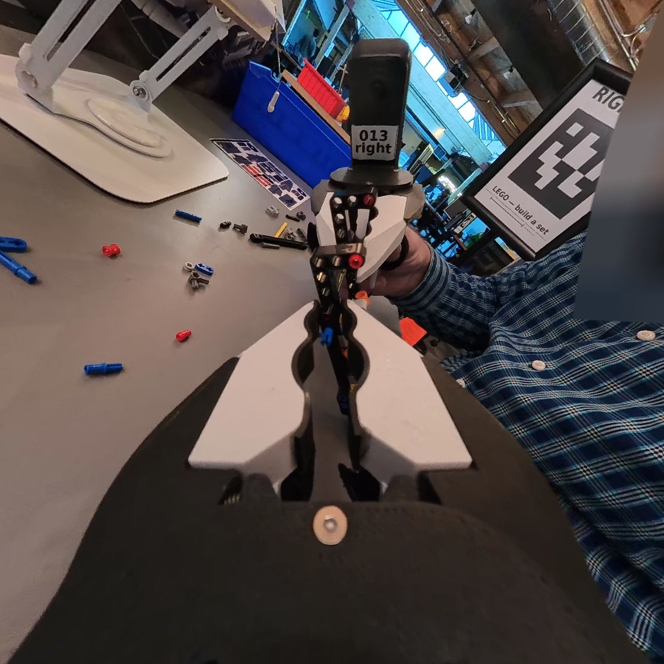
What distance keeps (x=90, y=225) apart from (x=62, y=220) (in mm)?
15

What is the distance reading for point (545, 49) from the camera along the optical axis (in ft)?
9.85

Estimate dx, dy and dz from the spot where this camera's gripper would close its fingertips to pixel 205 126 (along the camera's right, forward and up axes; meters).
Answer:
(-0.209, 0.311, 0.326)

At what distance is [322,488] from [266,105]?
0.68 m

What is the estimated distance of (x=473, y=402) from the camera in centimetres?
7.8

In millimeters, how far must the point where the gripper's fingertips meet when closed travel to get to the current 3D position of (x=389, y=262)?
122

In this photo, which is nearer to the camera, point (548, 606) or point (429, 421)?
point (548, 606)

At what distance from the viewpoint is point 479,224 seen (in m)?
4.09

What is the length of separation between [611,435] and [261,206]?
0.45 meters

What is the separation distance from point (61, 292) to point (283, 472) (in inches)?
7.14

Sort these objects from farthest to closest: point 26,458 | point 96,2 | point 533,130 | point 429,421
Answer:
point 533,130, point 96,2, point 26,458, point 429,421

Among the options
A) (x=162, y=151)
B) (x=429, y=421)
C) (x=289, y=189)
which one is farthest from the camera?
(x=289, y=189)

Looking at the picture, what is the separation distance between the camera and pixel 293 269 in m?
0.36

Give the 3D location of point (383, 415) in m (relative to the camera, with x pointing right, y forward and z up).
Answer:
(0.014, 0.074, -0.022)

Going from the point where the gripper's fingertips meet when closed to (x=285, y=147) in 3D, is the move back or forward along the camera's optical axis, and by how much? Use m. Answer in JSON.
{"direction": "forward", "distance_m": 0.453}

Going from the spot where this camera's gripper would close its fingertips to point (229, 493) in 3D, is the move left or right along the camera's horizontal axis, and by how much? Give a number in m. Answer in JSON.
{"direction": "left", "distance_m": 0.022}

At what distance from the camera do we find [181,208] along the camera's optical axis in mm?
284

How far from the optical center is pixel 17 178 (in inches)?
7.40

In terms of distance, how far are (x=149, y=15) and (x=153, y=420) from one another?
0.56 metres

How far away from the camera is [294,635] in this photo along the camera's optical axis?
3.8 cm

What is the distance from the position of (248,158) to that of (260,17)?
22.5cm

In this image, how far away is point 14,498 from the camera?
0.11 meters

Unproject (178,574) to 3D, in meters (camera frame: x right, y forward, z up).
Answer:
(-0.024, 0.043, -0.038)

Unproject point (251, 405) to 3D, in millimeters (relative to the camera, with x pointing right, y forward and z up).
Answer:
(-22, 76, -20)

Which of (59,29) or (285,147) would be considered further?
(285,147)

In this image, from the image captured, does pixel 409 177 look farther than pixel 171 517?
Yes

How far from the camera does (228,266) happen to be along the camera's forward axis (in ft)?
0.91
